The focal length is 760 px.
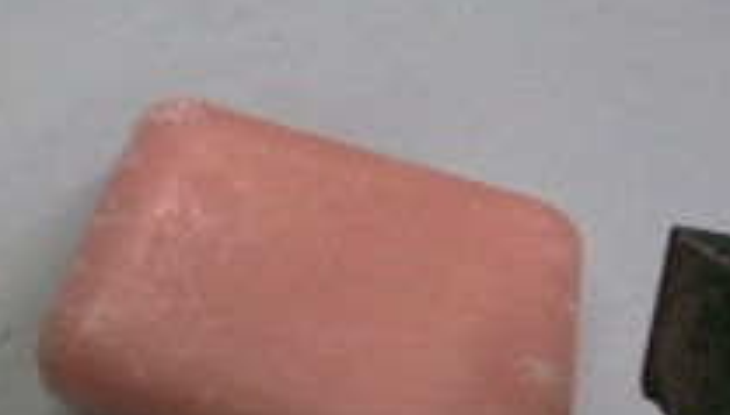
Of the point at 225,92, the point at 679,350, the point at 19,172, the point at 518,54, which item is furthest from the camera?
the point at 518,54

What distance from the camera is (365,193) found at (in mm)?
122

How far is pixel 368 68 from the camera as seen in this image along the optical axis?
0.580 feet

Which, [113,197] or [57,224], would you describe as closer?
[113,197]

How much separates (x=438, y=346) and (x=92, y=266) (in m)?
0.05

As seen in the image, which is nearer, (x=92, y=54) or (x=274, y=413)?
(x=274, y=413)

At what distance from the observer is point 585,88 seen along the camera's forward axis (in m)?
0.19

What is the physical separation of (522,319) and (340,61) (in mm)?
82

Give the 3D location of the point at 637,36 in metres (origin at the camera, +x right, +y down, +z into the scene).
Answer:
(0.065, -0.042, 0.202)

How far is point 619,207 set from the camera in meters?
0.17

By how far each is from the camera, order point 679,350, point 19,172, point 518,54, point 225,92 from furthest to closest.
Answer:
point 518,54 > point 225,92 > point 19,172 > point 679,350

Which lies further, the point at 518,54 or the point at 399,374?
the point at 518,54

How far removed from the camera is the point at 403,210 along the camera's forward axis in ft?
0.40

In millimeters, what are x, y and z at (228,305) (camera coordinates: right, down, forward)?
(-20, 14, 107)

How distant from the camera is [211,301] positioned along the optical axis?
0.349 ft

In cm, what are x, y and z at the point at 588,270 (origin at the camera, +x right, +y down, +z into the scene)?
(4.3, 1.3, 16.2)

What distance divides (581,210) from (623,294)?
0.02 meters

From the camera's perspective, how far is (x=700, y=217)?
176 mm

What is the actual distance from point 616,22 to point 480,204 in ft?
0.33

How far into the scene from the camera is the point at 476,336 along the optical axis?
0.374ft

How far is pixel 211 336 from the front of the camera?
104mm

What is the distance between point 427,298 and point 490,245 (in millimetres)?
14

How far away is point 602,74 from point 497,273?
9.1 cm
